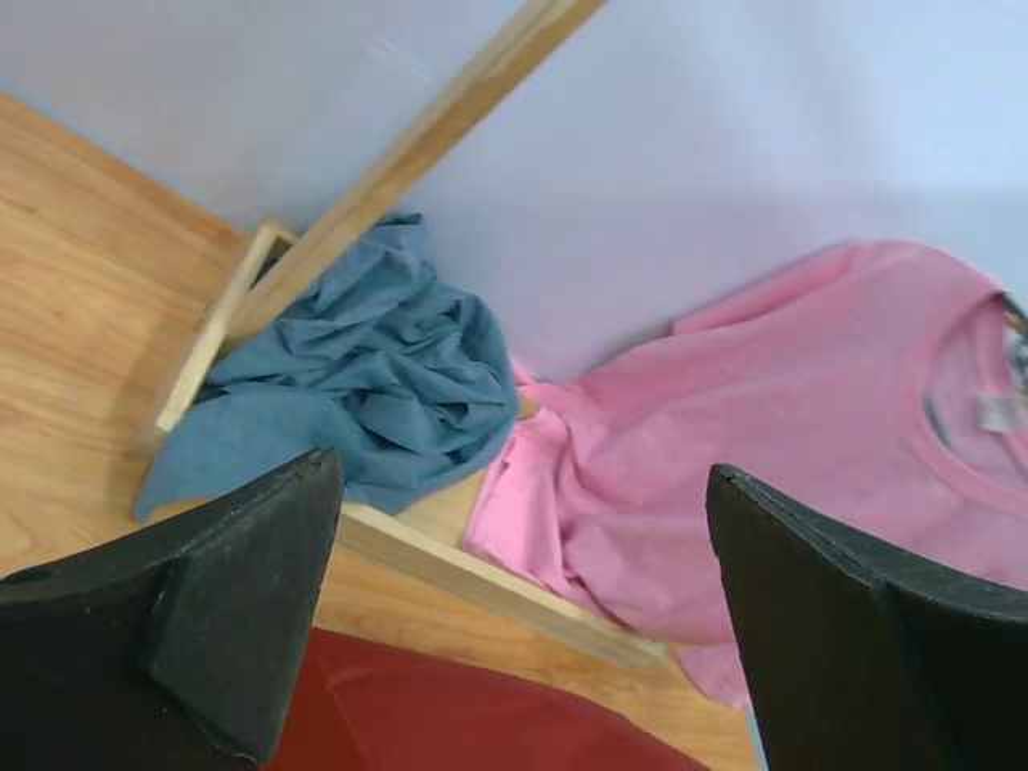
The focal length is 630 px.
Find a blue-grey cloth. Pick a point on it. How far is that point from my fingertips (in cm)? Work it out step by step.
Where the fingertips would meet: at (520, 469), depth ≈ 14.9 cm
Blue-grey cloth: at (383, 368), depth ≈ 52.2 cm
Forward = object depth − fingertip depth = 52.2 − 14.9 = 37.3 cm
Right of the fingertips ≈ -11.6 cm
Down from the fingertips ≈ -3.7 cm
Distance = √(forward² + right² + down²) = √(37.3² + (-11.6)² + (-3.7)²) = 39.2 cm
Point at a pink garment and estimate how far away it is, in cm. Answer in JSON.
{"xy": [797, 381], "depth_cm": 61.2}
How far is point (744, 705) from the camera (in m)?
0.563
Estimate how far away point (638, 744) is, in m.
0.348
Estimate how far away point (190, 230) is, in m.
0.546
